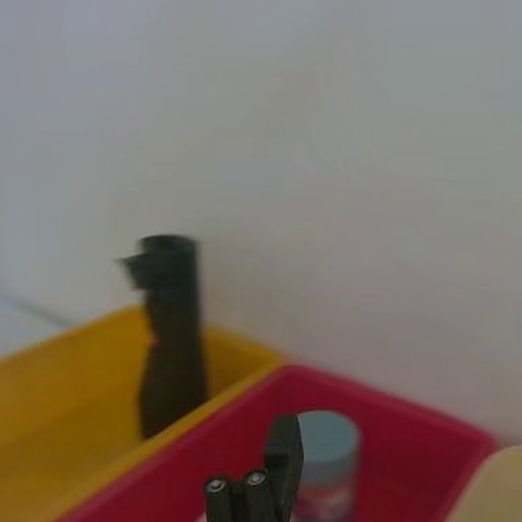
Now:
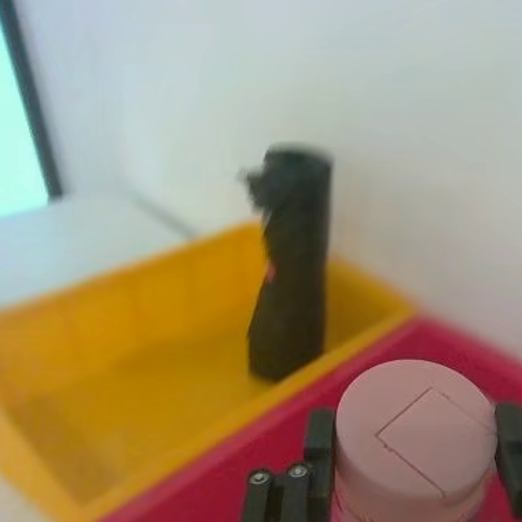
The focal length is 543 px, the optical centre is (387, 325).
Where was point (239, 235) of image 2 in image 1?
[120, 318]
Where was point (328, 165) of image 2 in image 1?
[197, 248]
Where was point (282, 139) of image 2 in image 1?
[152, 233]
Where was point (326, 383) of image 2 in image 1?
[209, 423]
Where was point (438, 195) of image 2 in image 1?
[289, 262]
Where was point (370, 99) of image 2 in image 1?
[225, 192]
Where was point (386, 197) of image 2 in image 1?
[248, 269]
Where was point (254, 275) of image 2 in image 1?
[138, 350]
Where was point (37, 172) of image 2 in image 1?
out of view
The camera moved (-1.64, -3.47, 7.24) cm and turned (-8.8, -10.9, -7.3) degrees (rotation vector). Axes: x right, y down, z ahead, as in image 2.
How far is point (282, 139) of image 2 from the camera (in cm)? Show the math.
Match in image 1: (152, 233)
Lens distortion: small
Corrected for the turn = (152, 233) rotated by (8.8, 10.9, 7.3) degrees = (278, 130)
Shift in y = 130 − 139 = -9 px, too small to triangulate
Estimated depth ≈ 39.7 cm
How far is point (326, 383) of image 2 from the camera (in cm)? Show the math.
Match in image 1: (209, 423)
Lens distortion: small
Corrected for the turn = (209, 423) rotated by (8.8, 10.9, 7.3) degrees = (314, 321)
Shift in y = 321 − 383 = -62 px
Pixels from centre = 321 − 325 = -4 px
Depth = (focal length × move down − pixels from centre × move ahead) / shift = (543 × (-3.47) − (-4) × 7.24) / (-62) = (-1884.21 − (-28.96)) / (-62) = -1855.25 / (-62) = 29.9 cm
